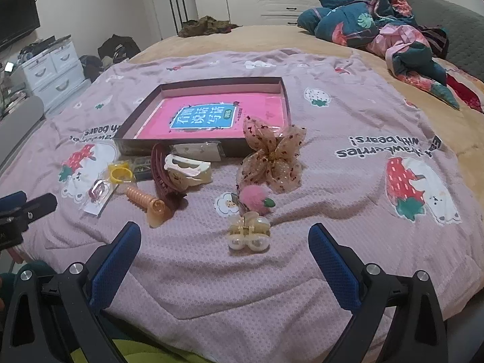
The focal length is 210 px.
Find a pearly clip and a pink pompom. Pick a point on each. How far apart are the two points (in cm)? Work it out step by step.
Pearly clip: pixel (186, 173), depth ≈ 27.3 cm
Pink pompom: pixel (253, 196), depth ≈ 22.1 cm
Difference across the image ≈ 8.6 cm
Depth difference = 27.3 − 22.1 = 5.2 cm
Straight-line distance = √(difference across the image² + depth difference²) = √(8.6² + 5.2²) = 10.0 cm
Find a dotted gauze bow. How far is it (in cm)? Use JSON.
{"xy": [274, 164], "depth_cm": 26.6}
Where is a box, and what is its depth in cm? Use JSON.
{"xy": [195, 111], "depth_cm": 42.4}
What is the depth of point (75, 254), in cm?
21.7
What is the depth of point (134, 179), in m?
0.301
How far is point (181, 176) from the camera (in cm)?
27.6
